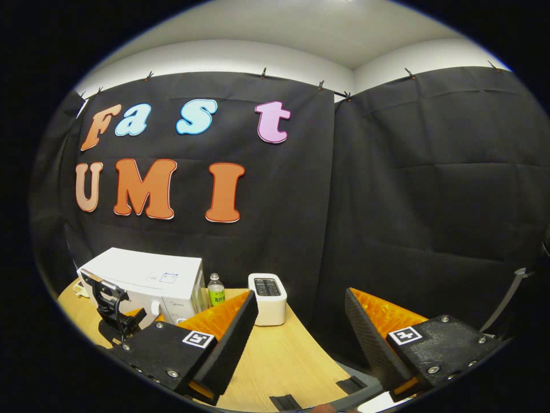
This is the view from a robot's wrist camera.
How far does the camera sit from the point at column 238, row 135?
The point at column 238, row 135 lies at roughly 0.851 meters from the camera.
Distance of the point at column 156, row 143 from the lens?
The camera sees the point at column 156, row 143 at a depth of 0.717 meters.
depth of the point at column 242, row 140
The point at column 242, row 140 is at a depth of 0.866 meters.
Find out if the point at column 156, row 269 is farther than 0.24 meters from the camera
yes
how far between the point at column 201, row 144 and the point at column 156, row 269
The point at column 156, row 269 lies at a distance from the point at column 201, row 144 of about 0.651 meters.
